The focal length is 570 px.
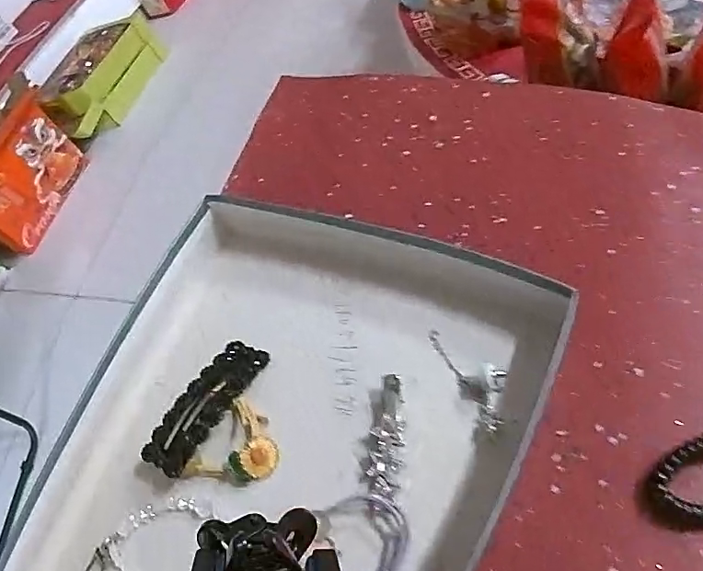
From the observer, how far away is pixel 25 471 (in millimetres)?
942

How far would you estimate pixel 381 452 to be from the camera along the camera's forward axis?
24.2cm

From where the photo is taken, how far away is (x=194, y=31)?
5.545 ft

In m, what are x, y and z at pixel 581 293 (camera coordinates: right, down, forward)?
(0.117, -0.001, 0.274)

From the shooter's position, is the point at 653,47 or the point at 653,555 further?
the point at 653,47

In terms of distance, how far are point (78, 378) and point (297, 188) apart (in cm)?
88.5

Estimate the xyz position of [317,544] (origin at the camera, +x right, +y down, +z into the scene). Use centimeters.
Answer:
(-1.3, 11.3, 22.9)

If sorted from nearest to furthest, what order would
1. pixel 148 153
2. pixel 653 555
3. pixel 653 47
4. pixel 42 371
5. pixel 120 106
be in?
pixel 653 555 < pixel 653 47 < pixel 42 371 < pixel 148 153 < pixel 120 106

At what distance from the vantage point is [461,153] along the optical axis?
343 mm

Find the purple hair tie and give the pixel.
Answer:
[390,533]

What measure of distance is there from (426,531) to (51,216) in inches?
55.53

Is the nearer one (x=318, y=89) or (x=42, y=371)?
(x=318, y=89)

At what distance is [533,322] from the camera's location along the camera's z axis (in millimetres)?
262

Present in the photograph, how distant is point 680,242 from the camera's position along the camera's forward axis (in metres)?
0.277

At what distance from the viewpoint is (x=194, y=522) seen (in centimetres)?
24.8

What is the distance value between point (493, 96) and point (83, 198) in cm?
126.9

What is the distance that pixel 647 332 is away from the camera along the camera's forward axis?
25.5 centimetres

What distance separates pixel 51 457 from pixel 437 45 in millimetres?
686
